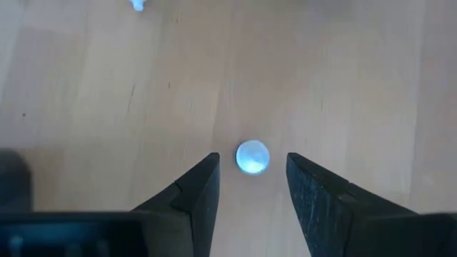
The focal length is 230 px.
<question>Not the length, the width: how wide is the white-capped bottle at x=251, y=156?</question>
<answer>Close to 0.9 in.</answer>
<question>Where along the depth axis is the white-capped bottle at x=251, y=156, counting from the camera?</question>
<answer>Depth: 5.8 in.</answer>
